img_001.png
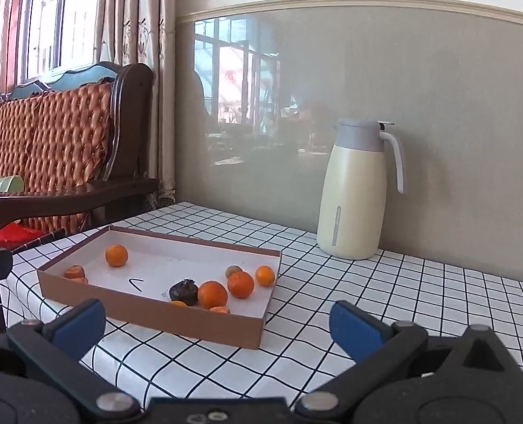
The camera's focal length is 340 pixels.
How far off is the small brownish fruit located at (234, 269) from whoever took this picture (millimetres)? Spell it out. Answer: five hundred forty-six millimetres
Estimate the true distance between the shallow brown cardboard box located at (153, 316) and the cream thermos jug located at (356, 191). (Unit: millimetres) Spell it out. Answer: four hundred twenty-nine millimetres
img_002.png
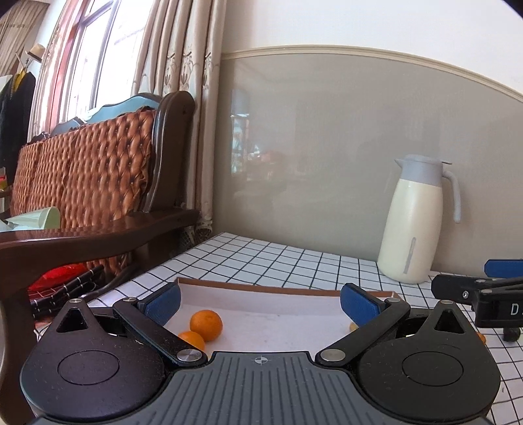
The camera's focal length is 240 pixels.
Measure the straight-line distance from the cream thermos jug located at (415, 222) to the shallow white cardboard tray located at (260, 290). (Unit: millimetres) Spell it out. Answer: three hundred forty-one millimetres
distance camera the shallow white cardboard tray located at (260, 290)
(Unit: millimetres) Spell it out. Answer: three hundred thirty-two millimetres
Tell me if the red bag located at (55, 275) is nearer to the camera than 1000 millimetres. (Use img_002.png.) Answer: yes
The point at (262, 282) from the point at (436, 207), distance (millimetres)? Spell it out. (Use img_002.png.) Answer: three hundred ninety millimetres
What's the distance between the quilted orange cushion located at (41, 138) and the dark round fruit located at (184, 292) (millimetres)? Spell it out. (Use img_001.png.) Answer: nine hundred sixty millimetres
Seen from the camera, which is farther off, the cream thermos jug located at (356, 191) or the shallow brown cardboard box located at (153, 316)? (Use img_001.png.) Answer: the cream thermos jug
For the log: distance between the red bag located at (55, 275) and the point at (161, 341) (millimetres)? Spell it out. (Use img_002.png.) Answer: six hundred ninety-six millimetres
